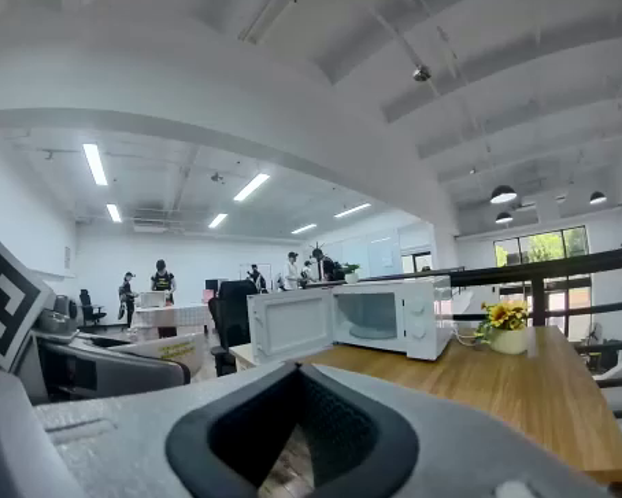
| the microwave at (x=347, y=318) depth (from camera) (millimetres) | 931 |
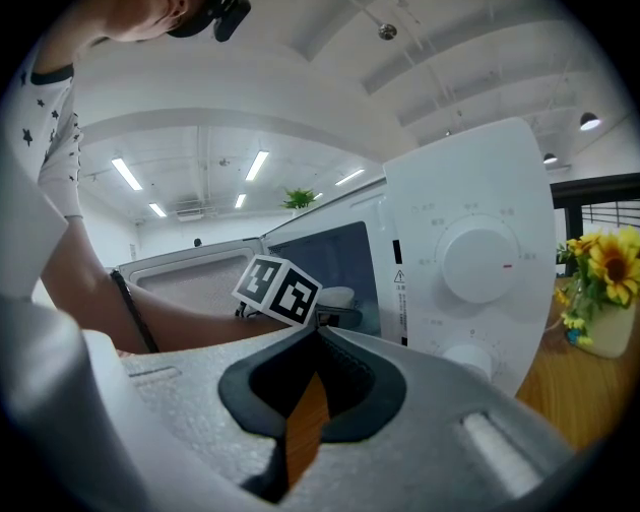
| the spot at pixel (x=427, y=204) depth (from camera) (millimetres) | 76 |
